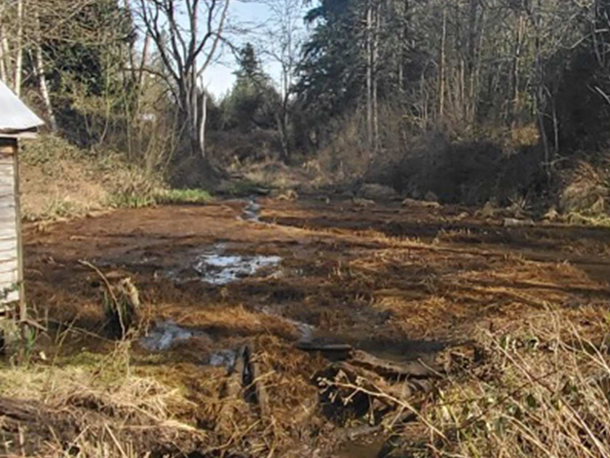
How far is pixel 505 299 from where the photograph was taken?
987cm

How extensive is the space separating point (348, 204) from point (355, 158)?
268 inches

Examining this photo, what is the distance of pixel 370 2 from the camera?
104 ft

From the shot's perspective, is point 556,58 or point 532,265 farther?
point 556,58

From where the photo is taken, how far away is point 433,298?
10057 millimetres

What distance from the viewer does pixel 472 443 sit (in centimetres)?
397

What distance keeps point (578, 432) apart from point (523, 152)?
62.8 ft

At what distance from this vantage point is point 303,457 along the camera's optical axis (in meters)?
5.14

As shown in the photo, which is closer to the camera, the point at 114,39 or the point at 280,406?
the point at 280,406

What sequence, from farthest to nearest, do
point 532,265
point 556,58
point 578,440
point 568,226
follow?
point 556,58, point 568,226, point 532,265, point 578,440

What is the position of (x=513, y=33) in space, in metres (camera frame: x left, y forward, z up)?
(-8.79, 26.30, 8.26)

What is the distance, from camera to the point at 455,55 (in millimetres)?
27260

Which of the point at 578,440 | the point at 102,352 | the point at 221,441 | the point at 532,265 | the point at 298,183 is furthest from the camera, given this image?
the point at 298,183

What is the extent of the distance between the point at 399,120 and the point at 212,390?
22369mm

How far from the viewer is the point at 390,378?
684 cm

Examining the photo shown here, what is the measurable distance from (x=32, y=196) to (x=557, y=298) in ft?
46.6

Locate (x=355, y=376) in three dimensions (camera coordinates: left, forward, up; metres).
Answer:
(-0.54, 6.77, -1.56)

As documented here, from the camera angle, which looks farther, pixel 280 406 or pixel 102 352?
pixel 102 352

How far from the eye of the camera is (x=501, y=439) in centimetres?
372

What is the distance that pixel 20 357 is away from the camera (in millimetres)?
7236

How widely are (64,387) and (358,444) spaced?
2733mm

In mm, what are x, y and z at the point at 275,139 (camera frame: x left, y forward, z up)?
(1733, 36709, 5227)

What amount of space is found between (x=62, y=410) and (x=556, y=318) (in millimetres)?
4185
